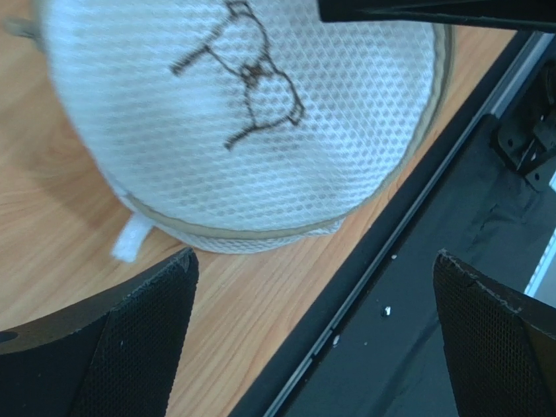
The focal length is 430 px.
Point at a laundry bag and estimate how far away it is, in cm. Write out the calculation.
Position in the image: (252, 112)
Opposite edges: (66, 112), (437, 112)
Size in pixels = 437 - 66 = 371 px
Actual size ~ 15.8 cm
Distance = focal length * actual size / size in pixels = 430 * 15.8 / 371 = 18.3 cm
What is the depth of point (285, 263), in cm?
27.3
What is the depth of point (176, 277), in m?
0.128
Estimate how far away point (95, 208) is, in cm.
22.9
